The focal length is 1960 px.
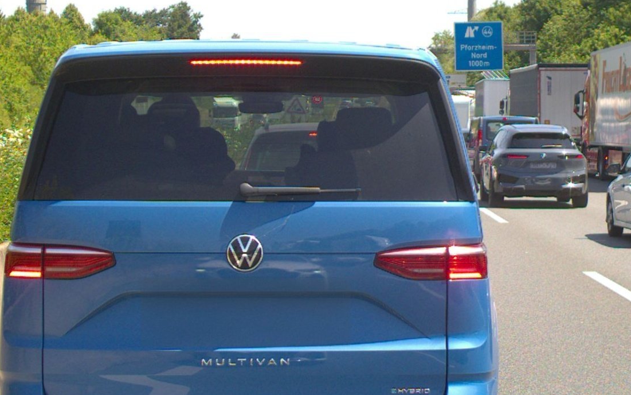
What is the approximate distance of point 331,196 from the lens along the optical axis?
713 centimetres

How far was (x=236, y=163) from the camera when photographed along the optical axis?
6996 mm

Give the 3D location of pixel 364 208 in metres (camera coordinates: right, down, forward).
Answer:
(0.17, 0.04, 7.03)

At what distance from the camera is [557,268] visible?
2255cm

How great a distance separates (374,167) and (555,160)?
32554 mm

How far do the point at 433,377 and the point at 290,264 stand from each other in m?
0.64

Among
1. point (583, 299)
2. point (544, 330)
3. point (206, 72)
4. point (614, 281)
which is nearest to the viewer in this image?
point (206, 72)

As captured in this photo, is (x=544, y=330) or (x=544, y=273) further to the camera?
(x=544, y=273)

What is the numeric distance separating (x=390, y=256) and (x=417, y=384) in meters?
0.46

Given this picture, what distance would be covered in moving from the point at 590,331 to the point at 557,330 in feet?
0.85

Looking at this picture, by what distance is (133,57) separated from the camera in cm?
730

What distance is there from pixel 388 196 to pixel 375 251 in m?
0.21

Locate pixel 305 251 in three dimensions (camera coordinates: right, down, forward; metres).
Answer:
(-0.04, 0.19, 6.99)

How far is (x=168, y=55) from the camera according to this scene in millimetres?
7757

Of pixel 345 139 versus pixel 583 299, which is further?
pixel 583 299

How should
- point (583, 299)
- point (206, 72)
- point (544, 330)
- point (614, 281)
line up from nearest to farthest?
point (206, 72)
point (544, 330)
point (583, 299)
point (614, 281)

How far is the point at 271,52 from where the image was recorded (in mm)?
7669

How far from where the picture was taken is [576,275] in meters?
21.6

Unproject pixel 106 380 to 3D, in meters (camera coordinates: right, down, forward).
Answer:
(-0.74, 0.64, 6.99)

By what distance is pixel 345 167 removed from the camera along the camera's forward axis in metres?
7.10

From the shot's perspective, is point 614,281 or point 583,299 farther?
point 614,281

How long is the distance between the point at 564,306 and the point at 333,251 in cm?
1110

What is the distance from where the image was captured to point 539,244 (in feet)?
89.4
